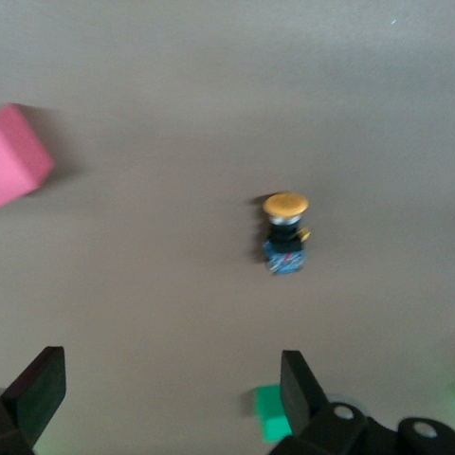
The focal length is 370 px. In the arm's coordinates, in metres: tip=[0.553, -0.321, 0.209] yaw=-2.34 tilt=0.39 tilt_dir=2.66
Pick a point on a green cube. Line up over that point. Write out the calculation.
Green cube: pixel (267, 403)
Where the gripper would land: (158, 198)
Gap right in the image ≈ 0.124 m
Gap up in the image ≈ -0.293 m
Image right, in the arm's axes = (cos(yaw), sin(yaw)) = (cos(-2.34), sin(-2.34)) = (-0.696, -0.718)
Image up, in the arm's axes = (-sin(yaw), cos(yaw)) = (0.718, -0.696)
Move = gap right * image right + gap up * image up = 0.124 * (-0.696, -0.718) + (-0.293) * (0.718, -0.696) = (-0.297, 0.115) m
New position = tip + move = (0.553, -0.321) + (-0.297, 0.115) = (0.256, -0.206) m
Distance to move = sqrt((-0.297)^2 + 0.115^2) = 0.318 m
Lined up already (within 0.02 m)? 0.318 >= 0.02, so no
